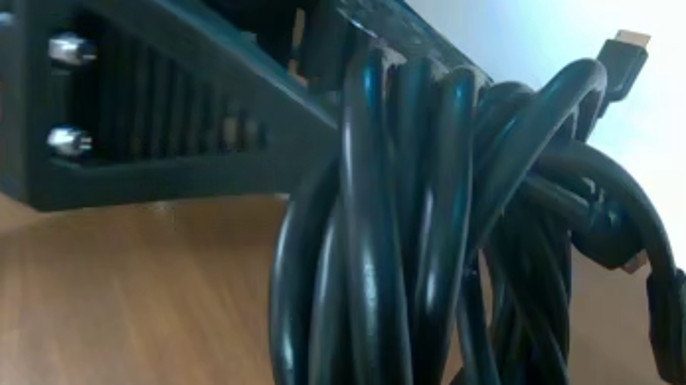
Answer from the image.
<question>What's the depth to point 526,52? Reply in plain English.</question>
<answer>Somewhere near 30.6 inches.</answer>
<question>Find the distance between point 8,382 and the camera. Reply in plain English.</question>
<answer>It's roughly 25.1 inches from the lens.</answer>
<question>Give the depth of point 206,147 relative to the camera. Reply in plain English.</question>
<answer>Maybe 5.6 inches.</answer>
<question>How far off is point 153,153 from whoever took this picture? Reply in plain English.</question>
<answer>I'd say 5.8 inches.</answer>
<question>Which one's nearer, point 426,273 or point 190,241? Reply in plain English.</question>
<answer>That's point 426,273.</answer>
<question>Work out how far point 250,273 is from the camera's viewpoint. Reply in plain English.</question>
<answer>It's about 29.9 inches away.</answer>
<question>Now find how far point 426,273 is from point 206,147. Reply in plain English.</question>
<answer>Roughly 3.1 inches.</answer>
